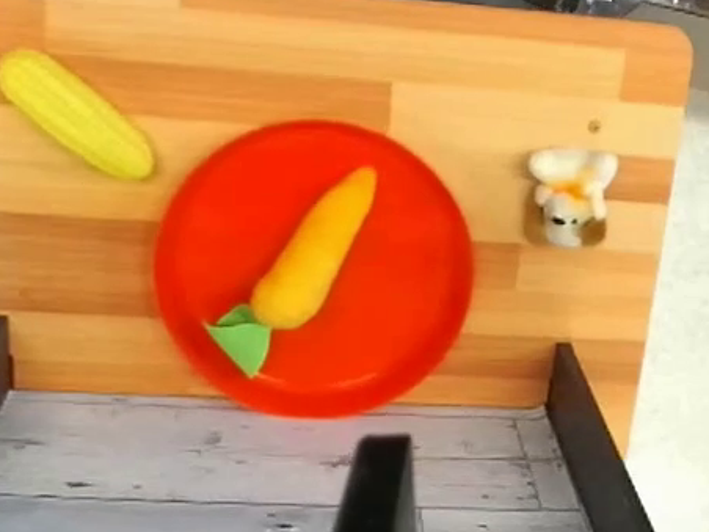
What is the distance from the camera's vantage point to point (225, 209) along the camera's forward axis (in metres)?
0.675

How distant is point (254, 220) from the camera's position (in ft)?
2.223

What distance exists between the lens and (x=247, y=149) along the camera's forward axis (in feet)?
2.179

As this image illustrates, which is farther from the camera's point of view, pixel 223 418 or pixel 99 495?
pixel 223 418

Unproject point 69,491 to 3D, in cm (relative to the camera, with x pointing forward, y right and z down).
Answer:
(62.6, -14.6, 11.9)

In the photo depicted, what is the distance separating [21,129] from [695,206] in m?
0.780

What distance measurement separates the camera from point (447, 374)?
2.330 ft

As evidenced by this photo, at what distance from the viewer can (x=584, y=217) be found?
0.622 meters

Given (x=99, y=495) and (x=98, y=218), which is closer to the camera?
(x=99, y=495)

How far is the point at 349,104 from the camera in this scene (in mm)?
664

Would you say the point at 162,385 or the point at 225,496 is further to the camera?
the point at 162,385

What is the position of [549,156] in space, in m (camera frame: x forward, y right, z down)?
(0.642, 0.110, -0.062)

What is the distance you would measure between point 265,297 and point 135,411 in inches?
4.76

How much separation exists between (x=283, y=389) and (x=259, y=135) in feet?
0.486

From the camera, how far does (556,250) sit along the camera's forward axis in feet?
2.260

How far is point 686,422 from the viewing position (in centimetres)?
130.7

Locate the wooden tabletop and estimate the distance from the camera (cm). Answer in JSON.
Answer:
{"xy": [505, 54], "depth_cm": 65.5}

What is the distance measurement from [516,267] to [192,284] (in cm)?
19.0
